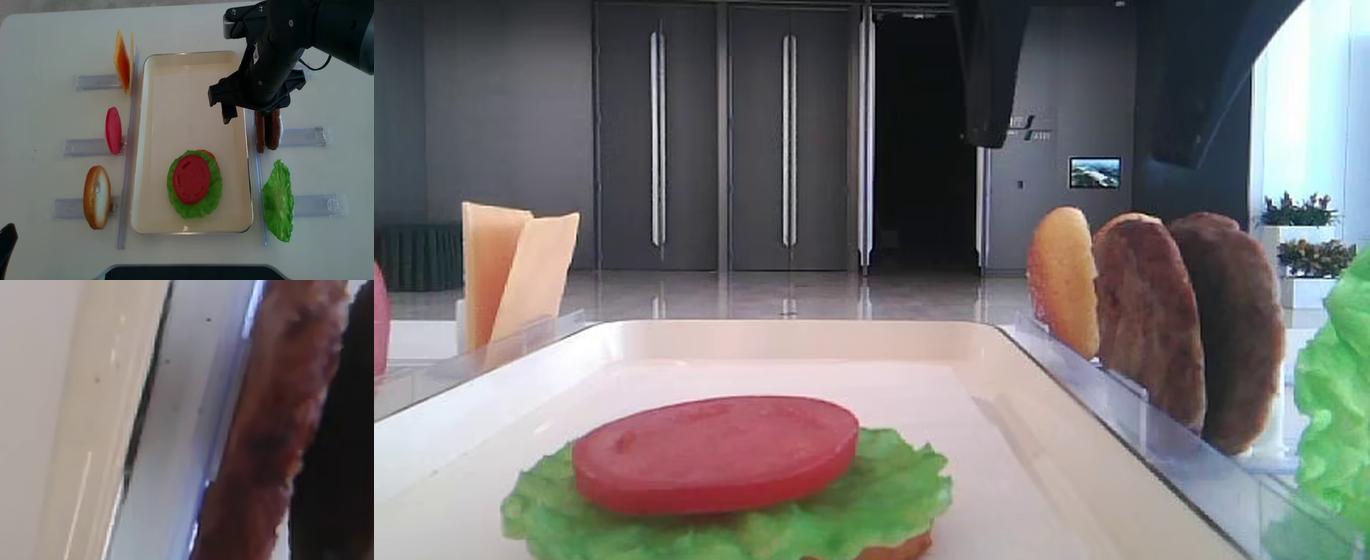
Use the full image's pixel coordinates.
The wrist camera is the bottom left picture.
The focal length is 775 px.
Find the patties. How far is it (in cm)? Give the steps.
Location: (261, 436)
Edges: (229, 429), (304, 451)
Apparent size = √((304 - 229)² + (451 - 429)²) = 78 px
True size ≈ 1.5 cm
Depth = focal length · true size / apparent size = 775 · 1.5 / 78 = 14.9 cm
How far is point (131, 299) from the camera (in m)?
0.227
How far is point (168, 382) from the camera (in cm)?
23.3
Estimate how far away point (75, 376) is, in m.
0.232
